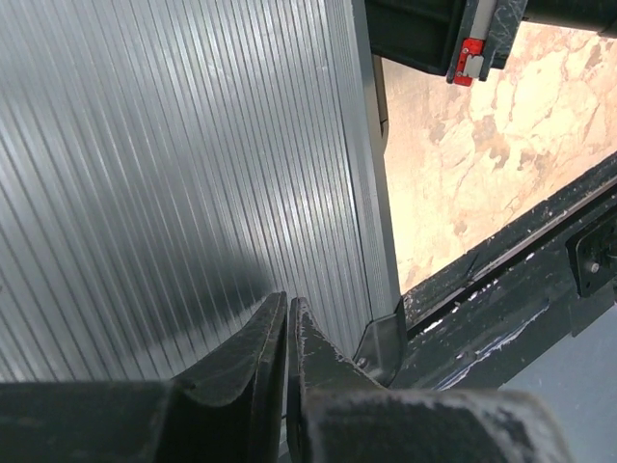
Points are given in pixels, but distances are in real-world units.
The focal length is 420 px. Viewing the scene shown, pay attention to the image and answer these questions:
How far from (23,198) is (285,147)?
85 mm

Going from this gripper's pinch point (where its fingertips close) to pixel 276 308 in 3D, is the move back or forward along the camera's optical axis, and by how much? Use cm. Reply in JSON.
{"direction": "back", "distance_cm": 2.6}

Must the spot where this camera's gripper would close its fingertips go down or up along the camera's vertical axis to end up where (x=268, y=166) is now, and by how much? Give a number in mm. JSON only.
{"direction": "up", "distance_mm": 49}

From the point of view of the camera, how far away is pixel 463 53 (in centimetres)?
17.2

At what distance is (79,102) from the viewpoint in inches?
4.84

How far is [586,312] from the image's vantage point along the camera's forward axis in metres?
0.425

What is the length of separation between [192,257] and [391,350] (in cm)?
10.5

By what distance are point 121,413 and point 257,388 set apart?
0.131 feet

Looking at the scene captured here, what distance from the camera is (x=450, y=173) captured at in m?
0.313

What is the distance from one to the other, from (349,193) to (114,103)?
0.089 metres

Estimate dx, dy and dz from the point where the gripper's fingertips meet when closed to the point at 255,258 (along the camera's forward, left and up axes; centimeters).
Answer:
(1.0, 1.3, 1.5)

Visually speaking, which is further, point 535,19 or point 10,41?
point 535,19

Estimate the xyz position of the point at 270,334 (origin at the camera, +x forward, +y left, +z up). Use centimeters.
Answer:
(10.2, 0.9, -2.5)

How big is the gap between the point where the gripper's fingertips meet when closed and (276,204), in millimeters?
36

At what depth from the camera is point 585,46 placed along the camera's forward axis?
13.24 inches

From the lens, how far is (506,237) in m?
0.358

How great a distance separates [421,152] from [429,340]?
15.6 centimetres

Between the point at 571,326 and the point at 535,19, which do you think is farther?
the point at 571,326

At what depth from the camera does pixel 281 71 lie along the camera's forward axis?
144mm

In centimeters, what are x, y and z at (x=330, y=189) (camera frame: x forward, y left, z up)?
(16.4, -0.8, 1.6)

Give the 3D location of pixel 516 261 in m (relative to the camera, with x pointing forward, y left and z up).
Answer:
(0.367, -0.184, -0.027)

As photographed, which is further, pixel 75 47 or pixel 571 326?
pixel 571 326

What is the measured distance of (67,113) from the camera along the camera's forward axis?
12.2 cm

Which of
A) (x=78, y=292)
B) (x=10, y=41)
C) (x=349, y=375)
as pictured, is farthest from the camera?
(x=78, y=292)

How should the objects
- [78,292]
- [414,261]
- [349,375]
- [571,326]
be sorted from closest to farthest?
[349,375]
[78,292]
[414,261]
[571,326]

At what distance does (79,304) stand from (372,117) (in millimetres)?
128

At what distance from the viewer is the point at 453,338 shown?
0.355 m
